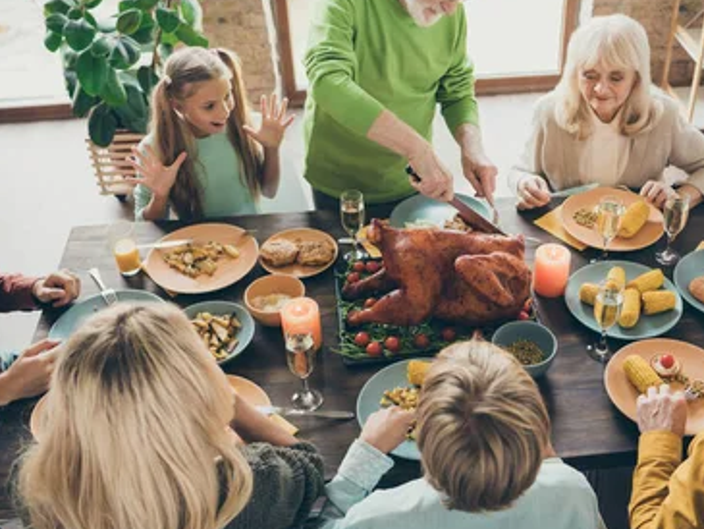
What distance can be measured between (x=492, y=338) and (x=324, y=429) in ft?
1.53

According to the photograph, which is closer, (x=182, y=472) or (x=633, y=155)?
(x=182, y=472)

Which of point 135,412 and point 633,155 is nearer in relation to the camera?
point 135,412

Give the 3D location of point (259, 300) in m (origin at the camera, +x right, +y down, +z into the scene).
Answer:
(-0.24, 0.09, 2.31)

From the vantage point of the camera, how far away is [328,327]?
7.36 ft

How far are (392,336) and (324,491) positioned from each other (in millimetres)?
479

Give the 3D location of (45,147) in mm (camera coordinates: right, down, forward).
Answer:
(-1685, -650, 4924)

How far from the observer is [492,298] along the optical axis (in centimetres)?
214

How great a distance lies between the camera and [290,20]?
482 cm

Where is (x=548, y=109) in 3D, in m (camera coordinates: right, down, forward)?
(0.66, -0.52, 2.84)

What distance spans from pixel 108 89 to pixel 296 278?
5.66ft

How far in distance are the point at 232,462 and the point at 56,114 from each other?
403 centimetres

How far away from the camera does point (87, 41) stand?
11.5 feet

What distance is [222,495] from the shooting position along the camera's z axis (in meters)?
1.65

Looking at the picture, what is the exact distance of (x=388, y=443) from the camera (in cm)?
186

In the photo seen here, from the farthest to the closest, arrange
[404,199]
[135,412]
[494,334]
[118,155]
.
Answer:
[118,155] → [404,199] → [494,334] → [135,412]

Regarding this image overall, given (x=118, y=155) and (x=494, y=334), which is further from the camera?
(x=118, y=155)

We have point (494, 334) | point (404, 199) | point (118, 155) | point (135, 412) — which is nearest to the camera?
point (135, 412)

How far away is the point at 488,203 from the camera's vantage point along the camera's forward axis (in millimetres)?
2622

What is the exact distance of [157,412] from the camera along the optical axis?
150 centimetres

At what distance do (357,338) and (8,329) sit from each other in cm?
204

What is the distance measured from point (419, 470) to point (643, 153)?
56.9 inches

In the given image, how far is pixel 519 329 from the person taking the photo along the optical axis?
6.88ft
